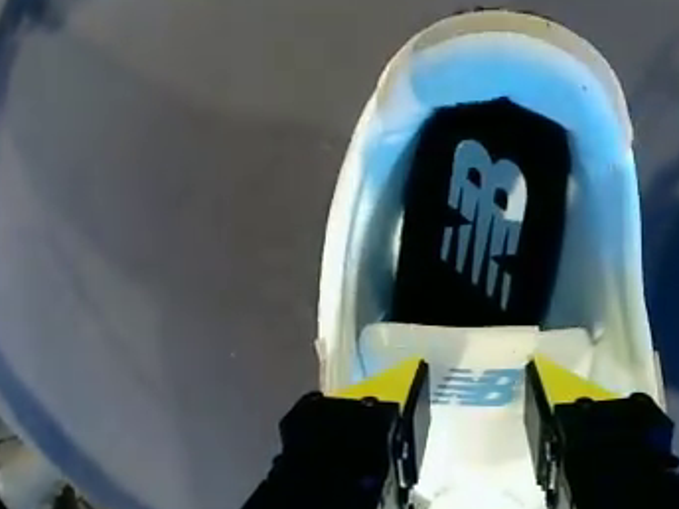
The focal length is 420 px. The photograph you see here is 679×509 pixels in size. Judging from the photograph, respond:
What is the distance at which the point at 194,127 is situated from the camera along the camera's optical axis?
0.211 m

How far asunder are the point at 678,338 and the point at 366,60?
211 mm

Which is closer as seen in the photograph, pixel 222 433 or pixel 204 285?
pixel 204 285

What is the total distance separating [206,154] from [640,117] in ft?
0.717

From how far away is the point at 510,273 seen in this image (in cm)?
13.9

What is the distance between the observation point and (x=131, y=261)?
0.791 ft

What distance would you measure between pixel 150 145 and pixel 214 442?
18.5cm

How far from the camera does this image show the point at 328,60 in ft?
0.601

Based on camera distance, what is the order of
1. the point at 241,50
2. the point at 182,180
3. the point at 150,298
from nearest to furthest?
the point at 241,50 < the point at 182,180 < the point at 150,298

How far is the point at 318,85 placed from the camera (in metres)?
0.187

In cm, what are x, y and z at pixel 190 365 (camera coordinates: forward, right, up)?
(24.1, -9.6, -6.8)

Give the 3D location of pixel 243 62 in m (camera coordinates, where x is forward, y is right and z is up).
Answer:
(0.196, -0.055, 0.095)

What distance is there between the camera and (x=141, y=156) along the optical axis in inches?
8.89

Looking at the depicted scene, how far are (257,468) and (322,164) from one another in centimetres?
19.4

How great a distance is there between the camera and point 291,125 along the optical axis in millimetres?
194

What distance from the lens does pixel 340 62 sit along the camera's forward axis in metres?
0.182

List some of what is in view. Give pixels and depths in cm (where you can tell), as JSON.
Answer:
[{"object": "tongue", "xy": [476, 403]}, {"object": "insole", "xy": [482, 218], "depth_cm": 14.0}]

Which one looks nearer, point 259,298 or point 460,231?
point 460,231
